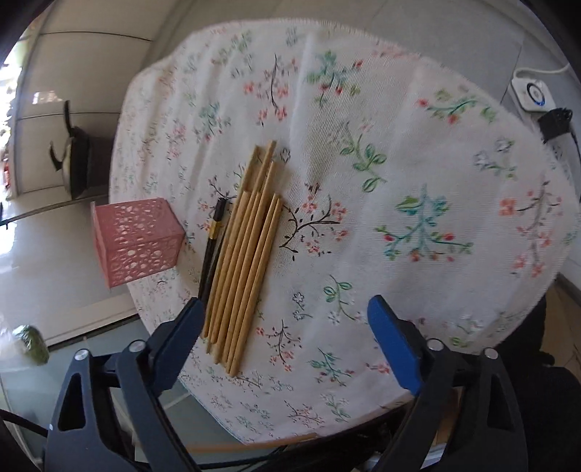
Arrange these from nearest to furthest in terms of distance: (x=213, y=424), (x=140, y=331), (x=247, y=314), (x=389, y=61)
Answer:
(x=389, y=61), (x=247, y=314), (x=213, y=424), (x=140, y=331)

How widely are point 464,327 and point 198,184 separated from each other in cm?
25.3

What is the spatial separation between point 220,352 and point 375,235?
9.21 inches

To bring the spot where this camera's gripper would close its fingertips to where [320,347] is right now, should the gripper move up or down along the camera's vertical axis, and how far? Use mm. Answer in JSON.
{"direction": "down", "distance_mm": 49}

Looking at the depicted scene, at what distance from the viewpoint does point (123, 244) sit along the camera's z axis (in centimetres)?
17.8

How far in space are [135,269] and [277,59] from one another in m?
0.25

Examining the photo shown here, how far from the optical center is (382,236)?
123mm

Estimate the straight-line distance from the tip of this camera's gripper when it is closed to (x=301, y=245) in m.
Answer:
0.04

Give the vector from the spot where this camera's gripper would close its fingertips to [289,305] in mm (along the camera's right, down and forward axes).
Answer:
(1, 15, 43)

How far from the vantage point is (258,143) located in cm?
15.9

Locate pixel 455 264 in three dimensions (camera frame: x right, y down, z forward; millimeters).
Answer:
(95, 14, 99)

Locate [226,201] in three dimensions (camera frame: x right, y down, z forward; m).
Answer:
(-0.053, -0.034, 0.191)

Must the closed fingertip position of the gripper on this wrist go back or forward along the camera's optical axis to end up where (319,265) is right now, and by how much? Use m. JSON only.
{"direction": "forward", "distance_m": 0.023}

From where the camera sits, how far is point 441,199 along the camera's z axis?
0.10 meters

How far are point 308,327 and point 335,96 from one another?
16.6 centimetres

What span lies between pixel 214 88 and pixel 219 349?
293 millimetres

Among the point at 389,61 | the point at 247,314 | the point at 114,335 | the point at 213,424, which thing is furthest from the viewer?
the point at 114,335

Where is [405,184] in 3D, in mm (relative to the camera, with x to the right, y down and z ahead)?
(66, -31, 109)

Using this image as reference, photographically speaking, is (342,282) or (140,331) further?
(140,331)

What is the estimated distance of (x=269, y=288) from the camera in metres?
0.18

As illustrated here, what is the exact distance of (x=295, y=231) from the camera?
0.16 meters

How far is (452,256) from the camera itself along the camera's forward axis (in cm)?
10.0

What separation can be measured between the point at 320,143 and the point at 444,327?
0.14 metres

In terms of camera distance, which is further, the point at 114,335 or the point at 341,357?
the point at 114,335

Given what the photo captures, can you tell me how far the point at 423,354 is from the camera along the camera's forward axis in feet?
0.21

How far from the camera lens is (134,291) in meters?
0.44

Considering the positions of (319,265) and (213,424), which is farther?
(213,424)
